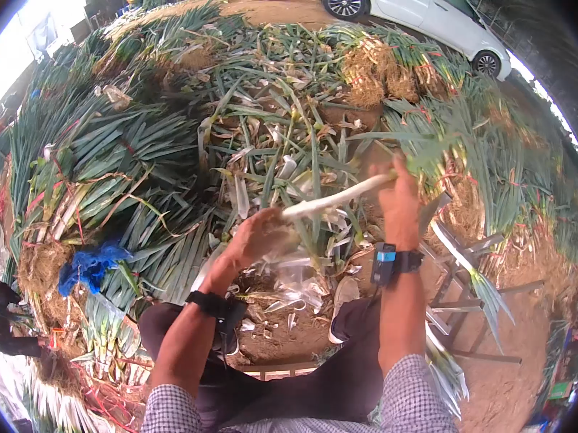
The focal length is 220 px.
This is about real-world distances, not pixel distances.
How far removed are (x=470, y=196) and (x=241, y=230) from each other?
1001 mm

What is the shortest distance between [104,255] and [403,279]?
30.27 inches

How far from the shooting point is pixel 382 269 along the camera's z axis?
0.32 meters

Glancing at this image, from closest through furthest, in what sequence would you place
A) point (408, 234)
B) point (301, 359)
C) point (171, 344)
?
point (171, 344) < point (408, 234) < point (301, 359)

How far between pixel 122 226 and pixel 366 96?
4.703 feet

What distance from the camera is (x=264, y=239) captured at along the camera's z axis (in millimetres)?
391

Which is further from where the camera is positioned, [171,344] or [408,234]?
[408,234]

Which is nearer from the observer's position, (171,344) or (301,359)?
(171,344)

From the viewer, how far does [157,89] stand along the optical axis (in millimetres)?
996

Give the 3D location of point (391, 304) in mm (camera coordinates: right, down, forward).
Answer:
(176, 148, 329)

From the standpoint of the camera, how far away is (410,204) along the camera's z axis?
0.35 metres

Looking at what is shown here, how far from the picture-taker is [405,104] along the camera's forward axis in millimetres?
1051

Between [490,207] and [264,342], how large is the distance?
120.3cm

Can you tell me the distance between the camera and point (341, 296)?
78.3cm

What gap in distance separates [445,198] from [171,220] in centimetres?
98.0

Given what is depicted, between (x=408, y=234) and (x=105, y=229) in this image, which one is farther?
(x=105, y=229)

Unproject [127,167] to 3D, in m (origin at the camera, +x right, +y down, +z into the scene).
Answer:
(-0.543, -0.171, 0.594)

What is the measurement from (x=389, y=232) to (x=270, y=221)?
0.23 metres

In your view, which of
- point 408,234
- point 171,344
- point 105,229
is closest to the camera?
point 171,344

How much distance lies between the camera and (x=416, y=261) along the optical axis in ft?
1.08

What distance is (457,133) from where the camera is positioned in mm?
861

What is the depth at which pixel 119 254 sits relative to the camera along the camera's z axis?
1.743 ft

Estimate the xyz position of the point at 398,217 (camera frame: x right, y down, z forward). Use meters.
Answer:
(0.191, 0.001, 0.357)
